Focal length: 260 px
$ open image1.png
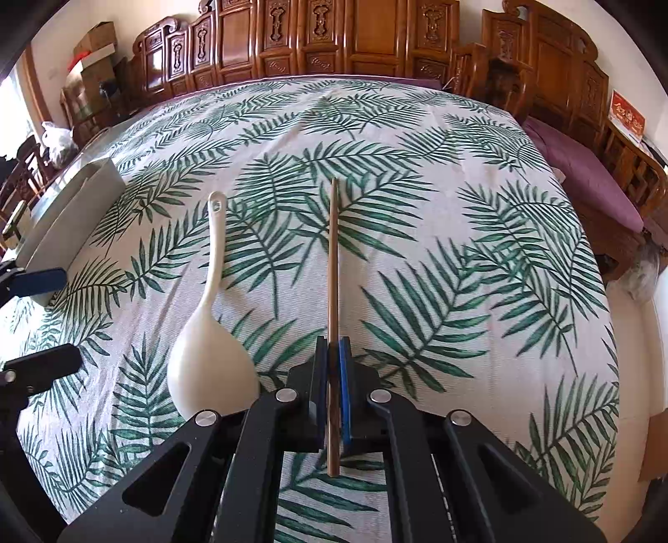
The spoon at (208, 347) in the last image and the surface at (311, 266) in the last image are 79 mm apart.
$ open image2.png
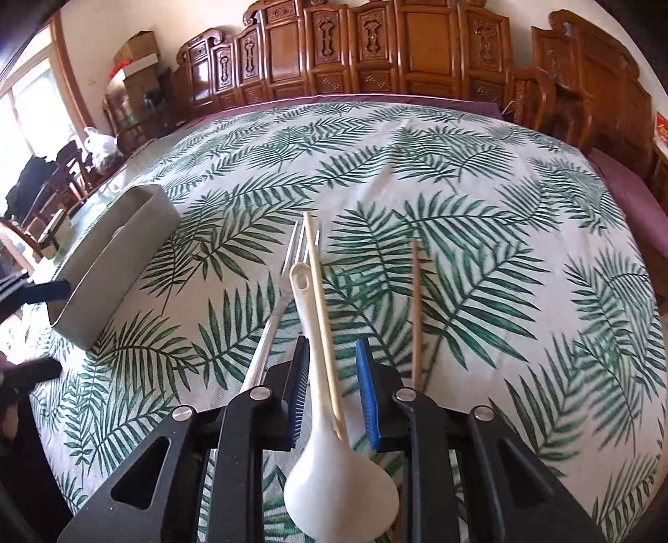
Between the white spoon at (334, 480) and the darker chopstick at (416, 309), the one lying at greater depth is the darker chopstick.
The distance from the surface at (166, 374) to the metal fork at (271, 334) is 90 mm.
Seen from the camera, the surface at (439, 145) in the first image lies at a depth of 242 mm.
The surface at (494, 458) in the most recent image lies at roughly 46 mm from the camera.
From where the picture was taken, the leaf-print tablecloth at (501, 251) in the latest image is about 169 mm away.
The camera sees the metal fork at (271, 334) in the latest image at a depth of 159 mm.
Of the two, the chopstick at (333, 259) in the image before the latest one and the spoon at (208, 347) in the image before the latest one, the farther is the chopstick.
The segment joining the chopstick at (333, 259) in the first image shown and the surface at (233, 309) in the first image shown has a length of 67 mm.
